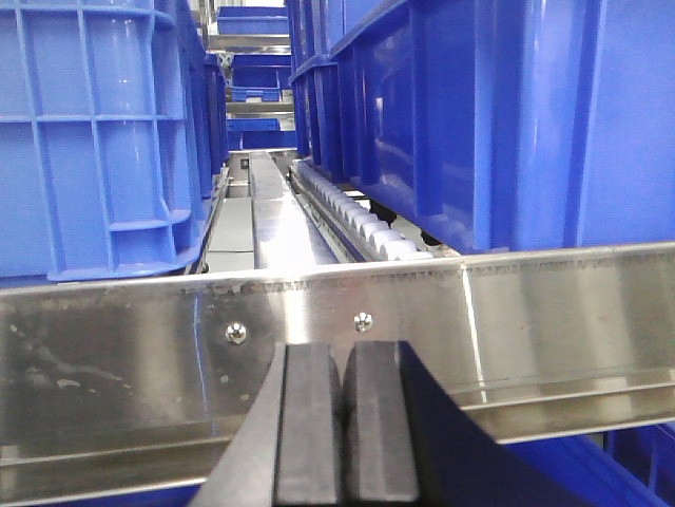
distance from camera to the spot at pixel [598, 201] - 268 millimeters
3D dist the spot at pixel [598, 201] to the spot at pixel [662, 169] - 41 millimeters
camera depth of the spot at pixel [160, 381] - 222 millimeters
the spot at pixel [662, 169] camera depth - 274 millimeters
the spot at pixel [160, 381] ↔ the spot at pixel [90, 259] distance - 83 millimeters
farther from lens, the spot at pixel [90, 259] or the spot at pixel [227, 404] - the spot at pixel [90, 259]
